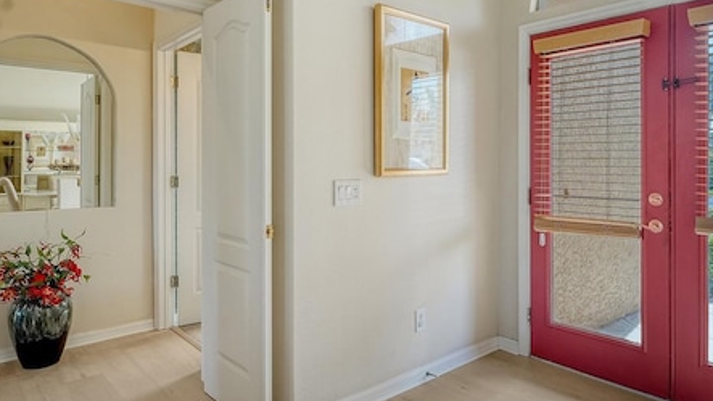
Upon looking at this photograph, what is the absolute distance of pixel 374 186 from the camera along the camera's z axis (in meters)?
2.58

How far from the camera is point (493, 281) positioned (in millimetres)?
3372

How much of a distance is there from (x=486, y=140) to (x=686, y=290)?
4.44ft

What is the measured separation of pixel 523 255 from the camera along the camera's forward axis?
10.5 ft

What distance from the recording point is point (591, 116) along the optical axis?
2844 millimetres

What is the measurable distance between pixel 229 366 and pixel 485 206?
1821 millimetres

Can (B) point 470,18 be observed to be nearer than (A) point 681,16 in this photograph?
No

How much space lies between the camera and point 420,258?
287 centimetres

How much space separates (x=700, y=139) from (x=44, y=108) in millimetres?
3902

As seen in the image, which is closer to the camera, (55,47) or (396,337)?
(396,337)

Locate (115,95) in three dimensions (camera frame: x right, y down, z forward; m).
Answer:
(-1.72, -0.75, 3.51)

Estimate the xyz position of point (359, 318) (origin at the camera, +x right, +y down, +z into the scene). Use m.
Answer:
(0.02, 0.60, 2.57)

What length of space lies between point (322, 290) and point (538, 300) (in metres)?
1.51

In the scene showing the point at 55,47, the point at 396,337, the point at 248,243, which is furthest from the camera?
the point at 55,47

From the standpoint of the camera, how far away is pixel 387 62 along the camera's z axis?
257cm

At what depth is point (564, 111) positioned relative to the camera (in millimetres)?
2962

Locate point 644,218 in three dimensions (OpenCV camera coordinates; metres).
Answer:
(1.54, 0.09, 2.69)

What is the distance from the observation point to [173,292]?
382cm

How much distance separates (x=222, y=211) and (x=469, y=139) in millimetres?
1561

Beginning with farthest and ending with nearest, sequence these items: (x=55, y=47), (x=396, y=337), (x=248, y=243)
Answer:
(x=55, y=47) > (x=396, y=337) > (x=248, y=243)

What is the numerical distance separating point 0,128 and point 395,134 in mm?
2533

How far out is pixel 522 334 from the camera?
3252mm

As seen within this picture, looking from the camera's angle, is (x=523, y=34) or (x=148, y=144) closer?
(x=523, y=34)
